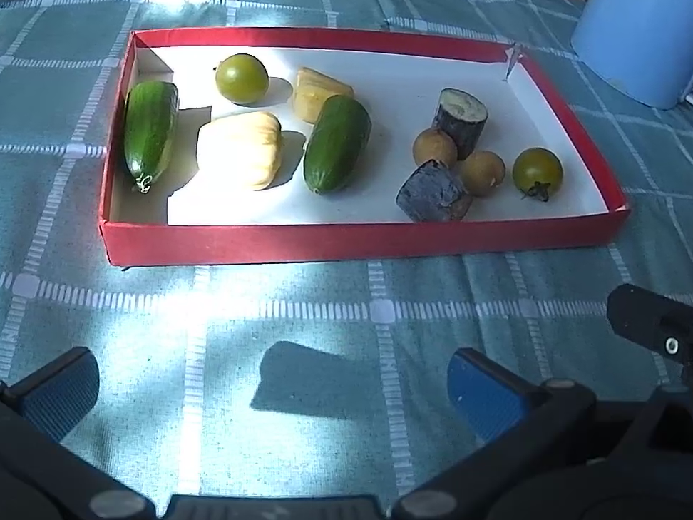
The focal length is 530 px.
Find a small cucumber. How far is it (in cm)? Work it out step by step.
Position in the image: (340, 135)
Edge pixels: (310, 136), (359, 155)
Span in the image = √((359 − 310)² + (155 − 136)²) = 53 px
Real span ≈ 3.0 cm
Depth = focal length × real span ÷ span in the image = 530 × 3.0 ÷ 53 = 30.0 cm
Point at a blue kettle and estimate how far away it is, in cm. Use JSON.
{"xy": [645, 31], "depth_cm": 42.0}
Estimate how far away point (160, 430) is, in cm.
21.2
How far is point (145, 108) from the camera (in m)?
0.297
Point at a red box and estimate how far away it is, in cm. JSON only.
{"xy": [396, 73], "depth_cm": 39.8}
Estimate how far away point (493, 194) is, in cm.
32.4
